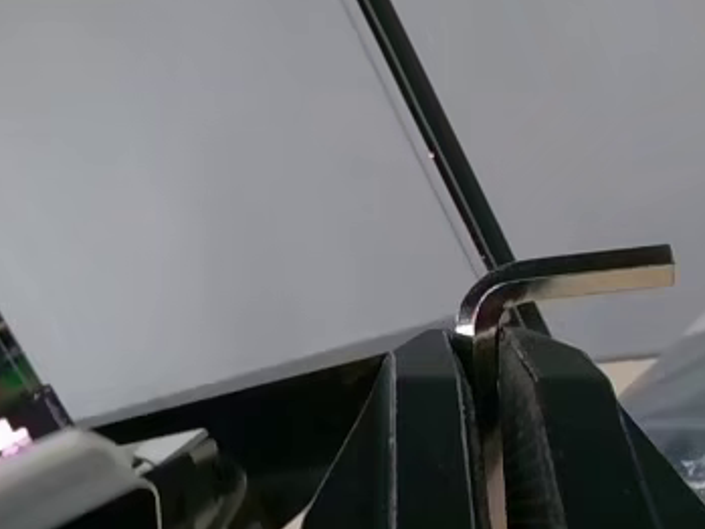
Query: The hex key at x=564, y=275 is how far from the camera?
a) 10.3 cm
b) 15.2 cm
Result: a
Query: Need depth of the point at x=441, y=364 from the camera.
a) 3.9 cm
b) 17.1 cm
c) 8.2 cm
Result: c
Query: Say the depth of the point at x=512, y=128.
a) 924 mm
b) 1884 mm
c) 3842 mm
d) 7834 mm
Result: a
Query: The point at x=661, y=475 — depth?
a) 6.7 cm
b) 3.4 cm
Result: a
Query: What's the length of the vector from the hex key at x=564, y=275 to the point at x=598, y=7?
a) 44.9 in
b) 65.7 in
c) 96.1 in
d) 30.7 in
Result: d
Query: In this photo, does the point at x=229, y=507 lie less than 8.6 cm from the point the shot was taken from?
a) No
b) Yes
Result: a
